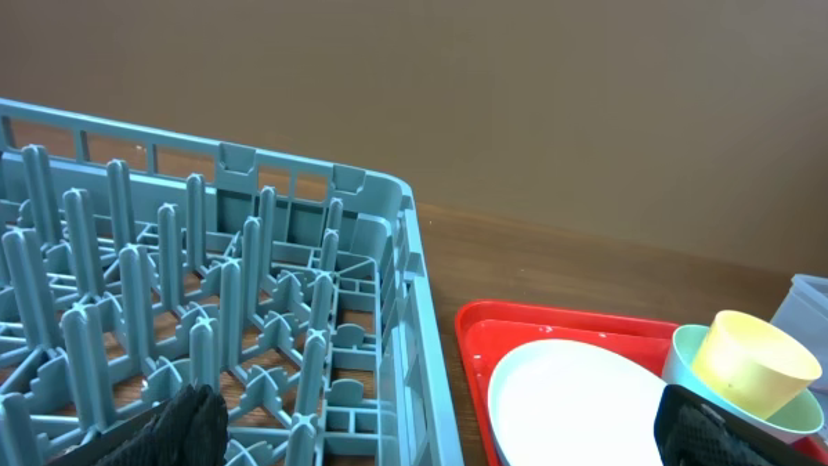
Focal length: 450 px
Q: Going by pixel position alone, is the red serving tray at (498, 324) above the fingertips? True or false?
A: true
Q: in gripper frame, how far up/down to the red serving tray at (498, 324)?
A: 177 millimeters down
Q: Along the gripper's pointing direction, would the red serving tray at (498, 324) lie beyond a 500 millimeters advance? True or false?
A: false
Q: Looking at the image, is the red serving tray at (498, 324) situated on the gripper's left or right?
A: right
